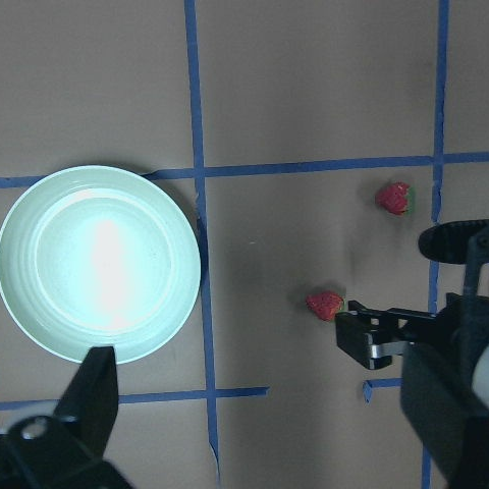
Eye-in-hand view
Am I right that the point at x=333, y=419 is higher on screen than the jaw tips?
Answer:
No.
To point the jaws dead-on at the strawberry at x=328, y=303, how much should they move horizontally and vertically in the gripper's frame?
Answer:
You'd move 8.5 centimetres right and 8.6 centimetres down.
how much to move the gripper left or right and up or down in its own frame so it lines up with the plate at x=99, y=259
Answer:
Move the gripper 14.4 centimetres left and 4.4 centimetres down.
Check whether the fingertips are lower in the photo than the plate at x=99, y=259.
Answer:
Yes.
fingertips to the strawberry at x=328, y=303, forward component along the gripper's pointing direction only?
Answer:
Estimated 30.7 centimetres.
